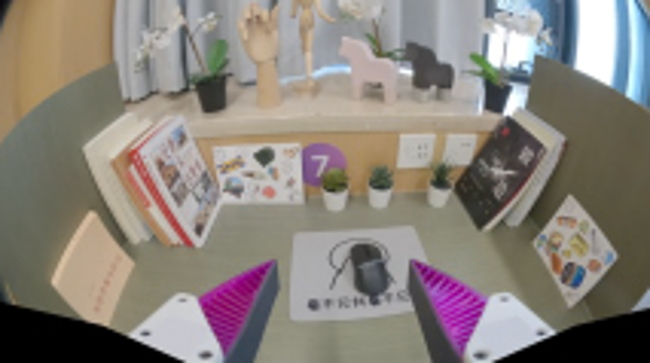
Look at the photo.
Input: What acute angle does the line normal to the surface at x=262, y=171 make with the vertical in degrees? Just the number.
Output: 81
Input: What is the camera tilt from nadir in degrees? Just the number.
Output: 55
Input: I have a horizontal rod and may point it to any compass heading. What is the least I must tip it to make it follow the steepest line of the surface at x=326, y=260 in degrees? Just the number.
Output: 1
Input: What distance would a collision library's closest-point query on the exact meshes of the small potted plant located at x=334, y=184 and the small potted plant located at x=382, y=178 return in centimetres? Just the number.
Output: 5.2
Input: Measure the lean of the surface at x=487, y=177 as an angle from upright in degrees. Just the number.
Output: 26
